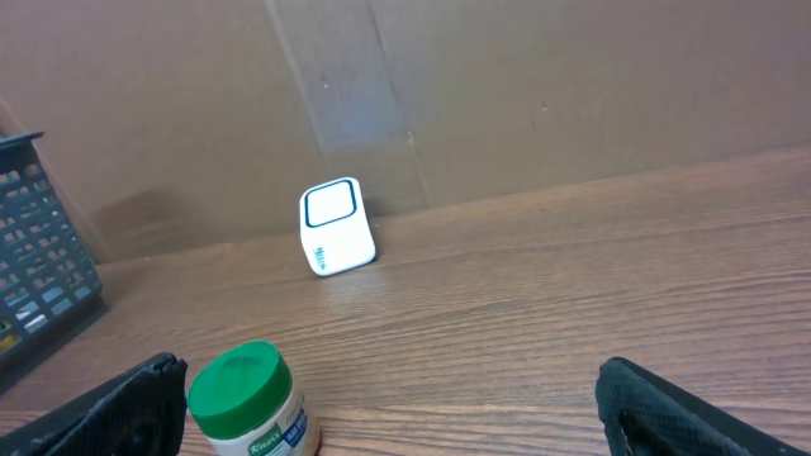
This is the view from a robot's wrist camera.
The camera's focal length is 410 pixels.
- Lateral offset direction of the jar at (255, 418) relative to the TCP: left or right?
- Left!
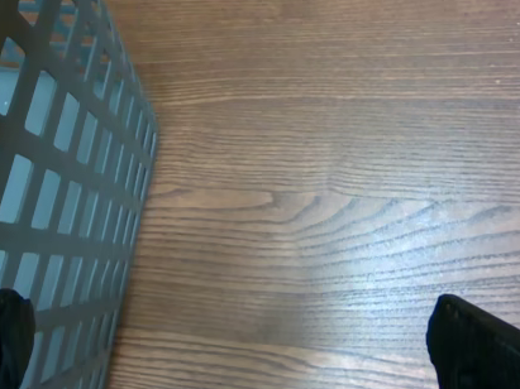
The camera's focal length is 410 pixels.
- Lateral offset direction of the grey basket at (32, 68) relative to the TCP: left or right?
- Left!
